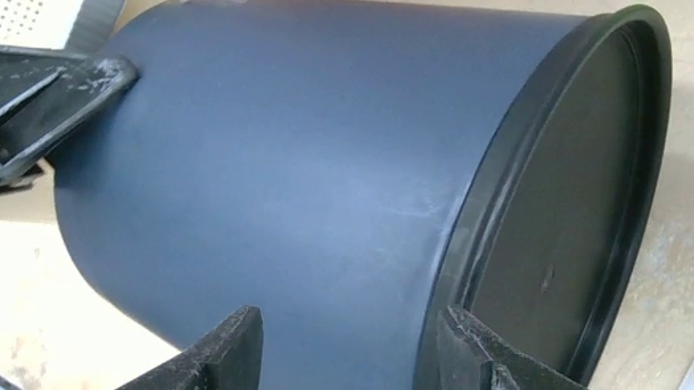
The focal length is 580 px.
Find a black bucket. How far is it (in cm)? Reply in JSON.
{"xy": [365, 163], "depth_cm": 19.3}
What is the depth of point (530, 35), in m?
0.199
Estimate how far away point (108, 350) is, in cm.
60.7
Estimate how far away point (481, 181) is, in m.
0.173
